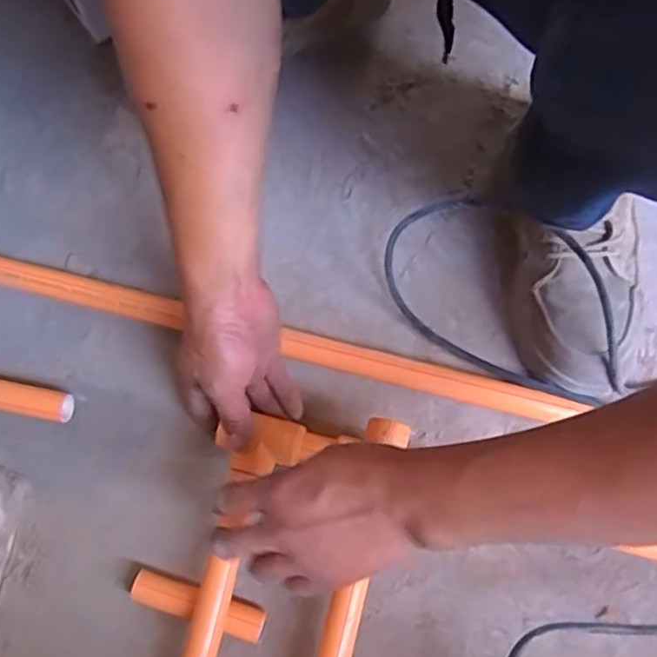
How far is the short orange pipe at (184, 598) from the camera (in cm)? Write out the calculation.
Opposite edges: (131, 582), (262, 628)
True span ~ 11.2 cm
Span in pixels = sqrt((262 - 131)**2 + (628 - 582)**2) = 139 px
Focal length ~ 660 px
Depth = focal length * true span / span in pixels = 660 * 11.2 / 139 = 53.2 cm
